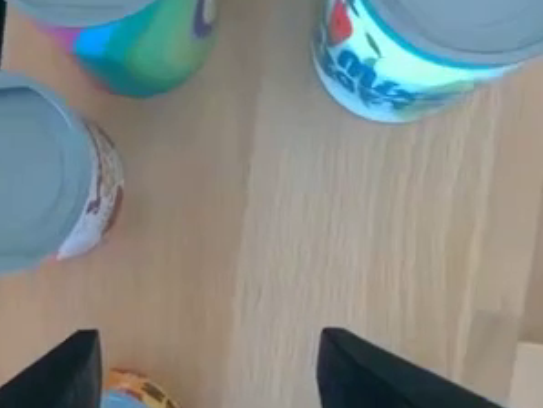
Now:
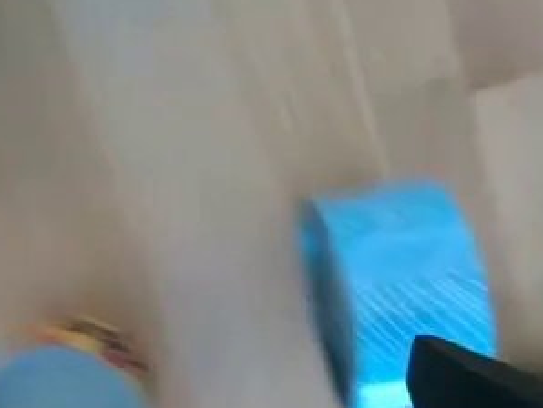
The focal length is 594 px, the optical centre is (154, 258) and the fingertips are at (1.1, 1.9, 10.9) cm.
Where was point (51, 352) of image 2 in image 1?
[130, 403]
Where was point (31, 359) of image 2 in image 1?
[110, 401]
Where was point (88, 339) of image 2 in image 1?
[158, 404]
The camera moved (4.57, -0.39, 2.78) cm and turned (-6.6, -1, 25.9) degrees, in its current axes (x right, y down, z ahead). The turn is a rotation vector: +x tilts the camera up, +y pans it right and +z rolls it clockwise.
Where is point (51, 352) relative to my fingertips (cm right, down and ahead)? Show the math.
Match in image 1: (130, 403)
Lens distortion: small
With the camera's turn undone = (130, 403) rotated by (6.6, 1, -25.9) degrees = (190, 328)
Shift in x = 190 - 51 = 139 px
Pixels from centre = 190 - 154 = 36 px
Depth = (focal length × move right - pixels from centre × move ahead) / shift = (594 × 4.57 - 36 × 2.78) / 139 = (2714.58 - 100.08) / 139 = 2614.5 / 139 = 18.8 cm
Right of the camera = (x - centre x) × depth / focal length = (51 - 154) × 18.8 / 594 = -3.3 cm
Down from the camera = (y - centre y) × depth / focal length = (352 - 258) × 18.8 / 594 = 3.0 cm
Offset = (right, down, depth) - fingertips = (-3.3, 3.0, 18.8) - (1.1, 1.9, 10.9) = (-4.4, 1.1, 7.9) cm
Would the fingertips close on that exact spot? no
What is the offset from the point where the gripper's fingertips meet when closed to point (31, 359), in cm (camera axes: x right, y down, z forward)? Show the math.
Match in image 1: (110, 401)
Lens distortion: small
With the camera's turn undone = (110, 401) rotated by (6.6, 1, -25.9) degrees = (171, 335)
Shift in x = 171 - 31 = 140 px
Pixels from centre = 171 - 154 = 17 px
Depth = (focal length × move right - pixels from centre × move ahead) / shift = (594 × 4.57 - 17 × 2.78) / 140 = (2714.58 - 47.26) / 140 = 2667.32 / 140 = 19.1 cm
Right of the camera = (x - centre x) × depth / focal length = (31 - 154) × 19.1 / 594 = -4.0 cm
Down from the camera = (y - centre y) × depth / focal length = (359 - 258) × 19.1 / 594 = 3.2 cm
Offset = (right, down, depth) - fingertips = (-4.0, 3.2, 19.1) - (1.1, 1.9, 10.9) = (-5.1, 1.3, 8.2) cm
Would the fingertips close on that exact spot? no
